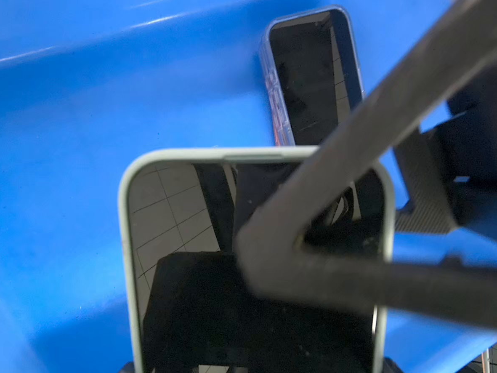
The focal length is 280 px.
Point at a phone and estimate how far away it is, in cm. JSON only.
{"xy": [311, 73], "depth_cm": 22.8}
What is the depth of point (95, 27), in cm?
20.4
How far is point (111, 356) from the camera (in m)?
0.23
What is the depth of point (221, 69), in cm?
23.3
